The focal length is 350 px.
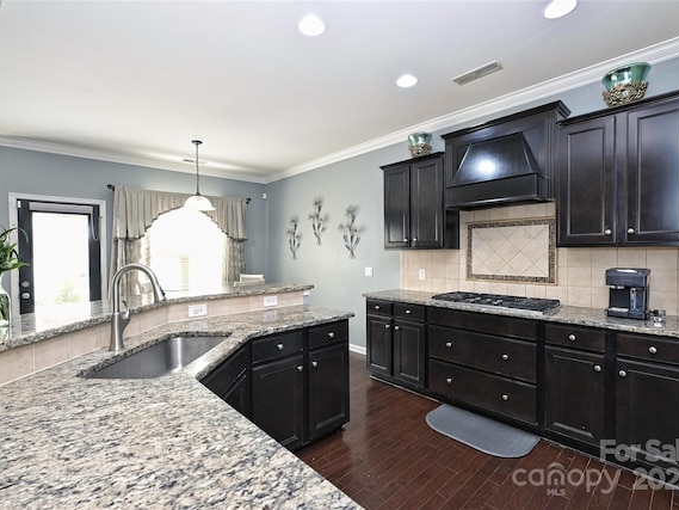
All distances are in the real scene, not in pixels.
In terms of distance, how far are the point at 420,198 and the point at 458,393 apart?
1.87 m

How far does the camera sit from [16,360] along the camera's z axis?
4.38 feet

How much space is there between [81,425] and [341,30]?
240cm

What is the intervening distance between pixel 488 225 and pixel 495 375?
1424 millimetres

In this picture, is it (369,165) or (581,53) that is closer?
(581,53)

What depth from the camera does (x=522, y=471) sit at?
218 cm

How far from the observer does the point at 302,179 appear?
568 cm

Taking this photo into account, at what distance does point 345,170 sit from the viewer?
194 inches

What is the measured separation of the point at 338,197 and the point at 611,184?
3.28m

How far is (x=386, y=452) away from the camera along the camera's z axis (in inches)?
95.4

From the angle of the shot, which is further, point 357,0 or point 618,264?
point 618,264

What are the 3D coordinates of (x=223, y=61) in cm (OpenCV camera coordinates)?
(-86, -143, 257)

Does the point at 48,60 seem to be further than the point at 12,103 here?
No

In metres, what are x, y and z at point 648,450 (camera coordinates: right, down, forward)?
(1.86, 1.18, 2.06)

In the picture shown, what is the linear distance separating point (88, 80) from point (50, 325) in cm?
230

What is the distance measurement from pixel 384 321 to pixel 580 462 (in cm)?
184

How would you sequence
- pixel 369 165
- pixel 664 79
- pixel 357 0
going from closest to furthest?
pixel 357 0, pixel 664 79, pixel 369 165

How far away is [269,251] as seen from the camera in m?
6.50

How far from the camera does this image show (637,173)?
2.26 m

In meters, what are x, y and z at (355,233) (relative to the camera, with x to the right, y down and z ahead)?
(0.22, -0.30, 4.77)

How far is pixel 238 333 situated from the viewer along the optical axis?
81.6 inches

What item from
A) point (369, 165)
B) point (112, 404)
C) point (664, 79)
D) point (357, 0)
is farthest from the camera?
point (369, 165)

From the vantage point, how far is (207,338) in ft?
7.03
